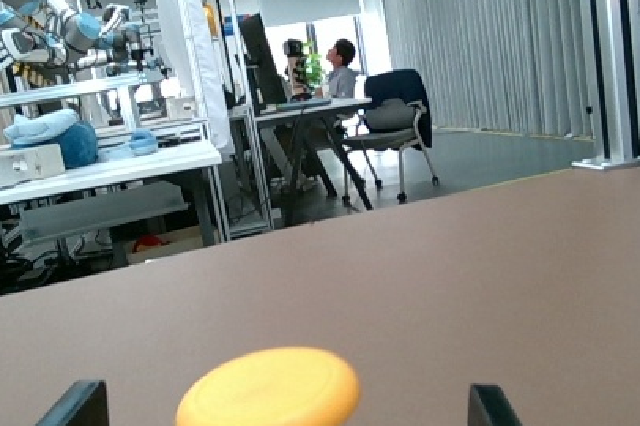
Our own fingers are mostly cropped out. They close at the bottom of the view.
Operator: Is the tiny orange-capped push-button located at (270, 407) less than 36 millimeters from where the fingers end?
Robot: no
